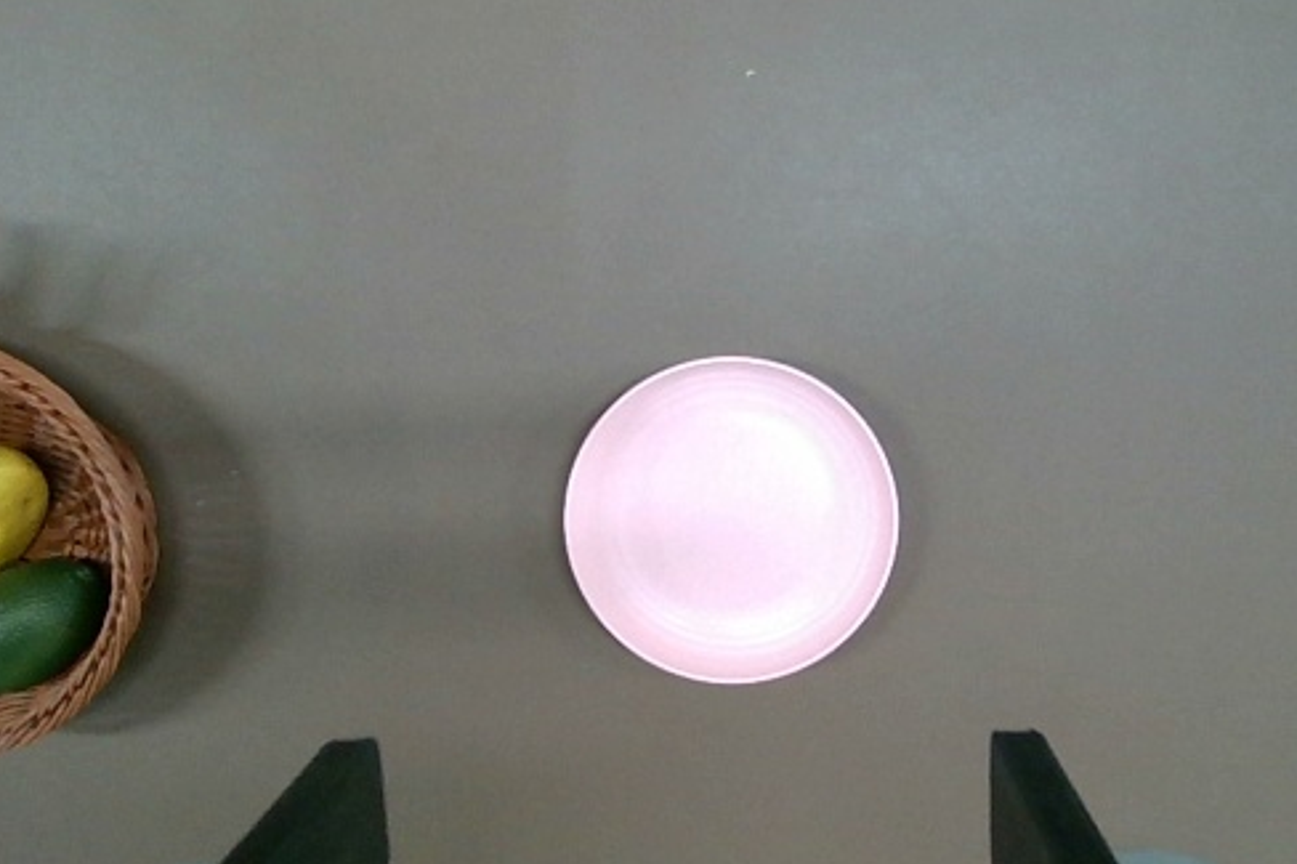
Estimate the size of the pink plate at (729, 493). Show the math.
Physical size: about 19.7 cm
Edge pixels: (564, 519), (897, 519)
Size in pixels = 897 - 564 = 333 px
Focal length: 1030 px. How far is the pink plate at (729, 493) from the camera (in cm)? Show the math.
Depth = focal length * physical size / size in pixels = 1030 * 19.7 / 333 = 60.9 cm
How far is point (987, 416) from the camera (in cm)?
62.3
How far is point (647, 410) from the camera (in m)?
0.611
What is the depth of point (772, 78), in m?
0.603
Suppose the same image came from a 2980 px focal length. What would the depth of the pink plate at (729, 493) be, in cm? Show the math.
Depth = focal length * physical size / size in pixels = 2980 * 19.7 / 333 = 176.3 cm
